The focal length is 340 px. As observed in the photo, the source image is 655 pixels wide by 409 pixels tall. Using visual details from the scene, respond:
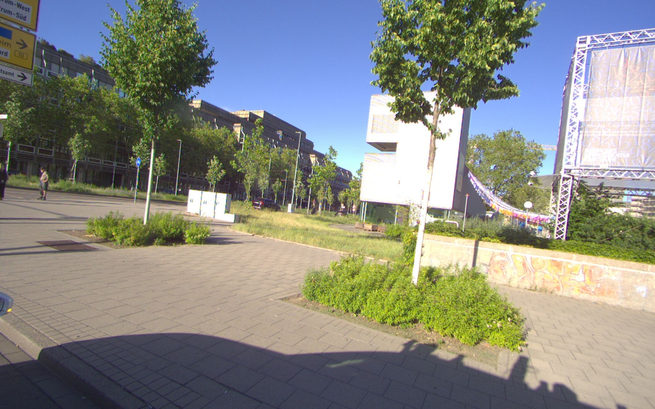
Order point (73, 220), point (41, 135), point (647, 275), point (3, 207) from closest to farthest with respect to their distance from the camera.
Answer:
1. point (647, 275)
2. point (73, 220)
3. point (3, 207)
4. point (41, 135)

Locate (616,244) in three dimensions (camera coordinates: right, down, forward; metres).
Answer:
(10.56, 1.07, 12.35)

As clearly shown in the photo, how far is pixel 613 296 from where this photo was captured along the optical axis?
700 cm

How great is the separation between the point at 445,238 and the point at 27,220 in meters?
11.9

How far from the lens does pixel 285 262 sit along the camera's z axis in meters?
7.64

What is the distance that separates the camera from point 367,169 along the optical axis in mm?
35762

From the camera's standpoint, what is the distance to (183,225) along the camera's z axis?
8.56 meters

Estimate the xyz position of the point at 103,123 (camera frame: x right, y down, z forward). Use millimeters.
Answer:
(-34434, -13200, 51368)

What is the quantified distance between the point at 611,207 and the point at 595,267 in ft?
29.8

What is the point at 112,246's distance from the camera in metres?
7.38

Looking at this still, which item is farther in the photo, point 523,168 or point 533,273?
point 523,168

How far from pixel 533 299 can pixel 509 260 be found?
1391mm

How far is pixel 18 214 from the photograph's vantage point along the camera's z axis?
11022 millimetres

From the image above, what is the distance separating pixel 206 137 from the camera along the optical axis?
73.1 meters

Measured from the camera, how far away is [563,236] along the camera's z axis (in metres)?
12.9

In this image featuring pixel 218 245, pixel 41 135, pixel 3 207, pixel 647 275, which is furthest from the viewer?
pixel 41 135

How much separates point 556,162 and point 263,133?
766 inches

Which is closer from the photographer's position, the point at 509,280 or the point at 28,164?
the point at 509,280

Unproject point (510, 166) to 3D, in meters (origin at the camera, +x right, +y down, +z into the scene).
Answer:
(35.15, -8.82, 65.21)

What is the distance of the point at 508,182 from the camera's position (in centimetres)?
6489

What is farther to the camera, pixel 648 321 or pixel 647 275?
pixel 647 275

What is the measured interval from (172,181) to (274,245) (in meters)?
75.8

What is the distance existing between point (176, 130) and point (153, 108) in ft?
2.44
